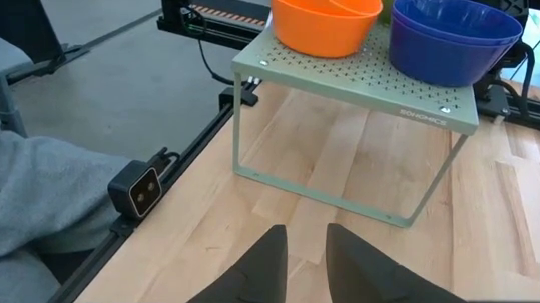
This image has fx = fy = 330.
**Robot, is the blue bowl at <444, 63> under 40 cm from your finger tips? (Y/N)**
Y

**How far are the gripper fingertips from the orange bowl at <322, 30>? Tell me briefly.**
From the end effector fingertips to the orange bowl at <322, 30> it is 26.4 cm.

